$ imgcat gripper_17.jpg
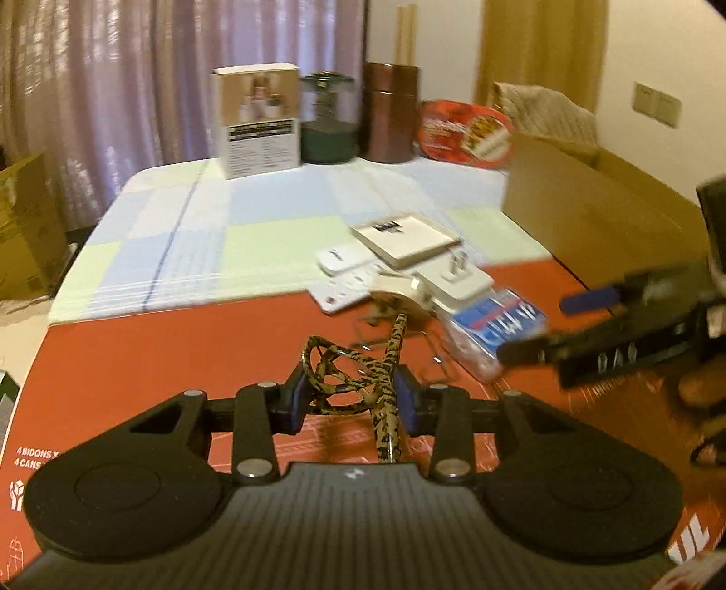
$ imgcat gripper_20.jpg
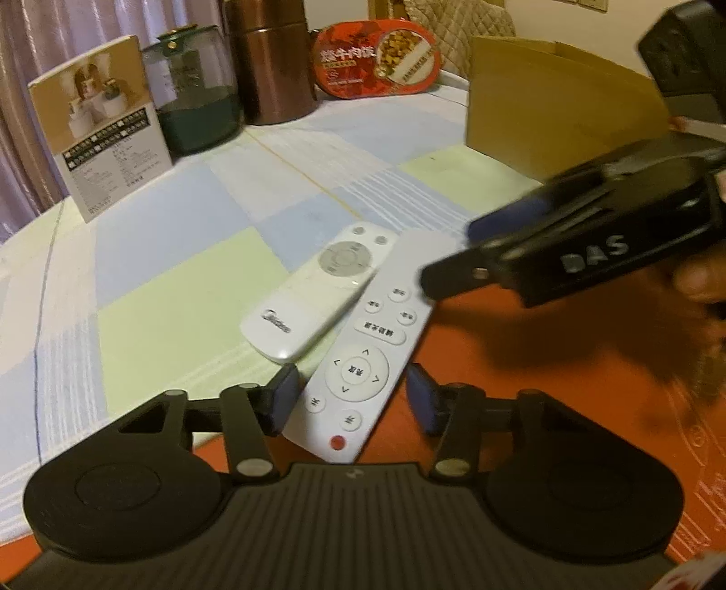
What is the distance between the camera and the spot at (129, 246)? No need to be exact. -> Approx. 25cm.
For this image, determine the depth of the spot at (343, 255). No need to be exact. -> Approx. 21cm.
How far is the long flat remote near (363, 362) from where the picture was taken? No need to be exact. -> Approx. 16cm.
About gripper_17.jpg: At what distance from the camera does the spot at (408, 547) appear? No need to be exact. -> Approx. 4cm.
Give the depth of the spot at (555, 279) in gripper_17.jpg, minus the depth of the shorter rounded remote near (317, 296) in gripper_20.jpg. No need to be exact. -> 16cm.
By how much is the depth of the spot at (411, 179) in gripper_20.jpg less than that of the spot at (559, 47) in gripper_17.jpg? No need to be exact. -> 32cm.
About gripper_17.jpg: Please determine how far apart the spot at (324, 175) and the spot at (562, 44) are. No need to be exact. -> Approx. 78cm.
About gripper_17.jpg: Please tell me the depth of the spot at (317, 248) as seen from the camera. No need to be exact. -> Approx. 37cm.
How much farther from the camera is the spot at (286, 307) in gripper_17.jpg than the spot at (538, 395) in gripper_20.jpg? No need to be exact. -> 21cm.
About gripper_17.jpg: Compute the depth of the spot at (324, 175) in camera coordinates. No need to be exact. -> Approx. 54cm.
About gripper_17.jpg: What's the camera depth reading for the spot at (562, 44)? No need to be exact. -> Approx. 61cm.
